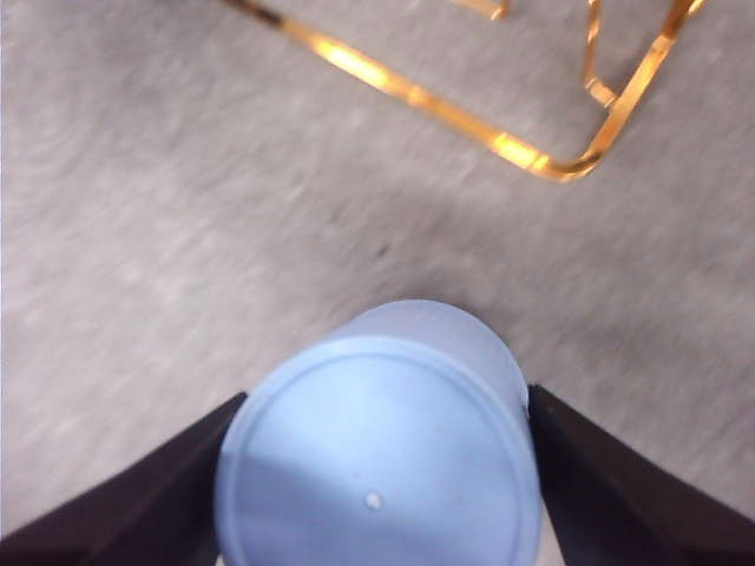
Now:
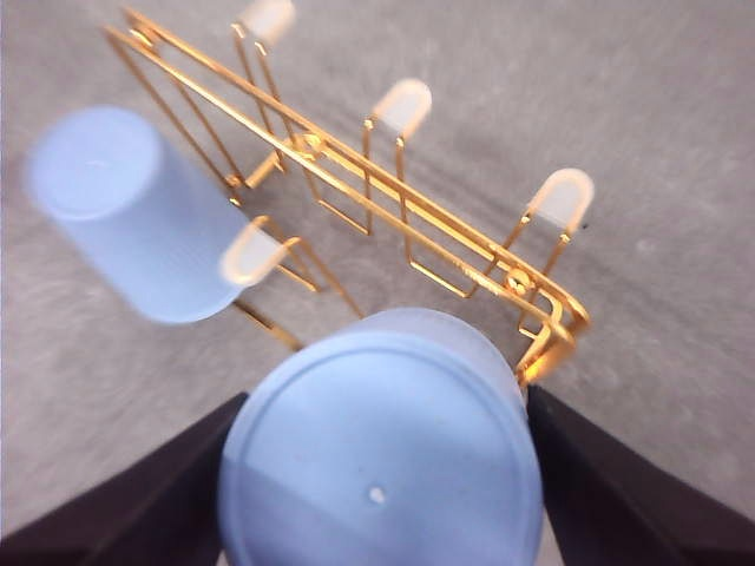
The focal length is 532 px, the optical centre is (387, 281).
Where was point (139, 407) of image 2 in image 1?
[98, 152]
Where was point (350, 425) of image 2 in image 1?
moved
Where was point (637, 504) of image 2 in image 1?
on the gripper
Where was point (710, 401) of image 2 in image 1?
out of view
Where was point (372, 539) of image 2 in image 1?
moved
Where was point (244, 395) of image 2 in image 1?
on the gripper
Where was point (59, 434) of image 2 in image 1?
[5, 202]
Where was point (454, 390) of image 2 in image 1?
moved
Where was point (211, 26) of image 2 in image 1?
out of view
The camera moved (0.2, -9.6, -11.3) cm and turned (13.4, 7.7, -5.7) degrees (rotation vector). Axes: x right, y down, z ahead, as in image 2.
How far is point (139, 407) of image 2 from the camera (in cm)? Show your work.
Same point in image 1: (98, 152)
Lens distortion: small
Corrected for the turn = (98, 152) rotated by (-13.4, -7.7, 5.7) degrees = (20, 241)
Parallax in y = 241 - 407 = -166 px
Pixels from centre = 241 - 281 = -40 px
Depth = (focal length · move down - pixels from centre · move ahead) / parallax = (532 · (-9.6) - (-40) · (-11.3)) / (-166) = (-5107.2 - 452) / (-166) = -5559.2 / (-166) = 33.5 cm
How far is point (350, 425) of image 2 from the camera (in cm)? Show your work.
Same point in image 1: it moved, so can't triangulate
Estimated depth ≈ 9.2 cm
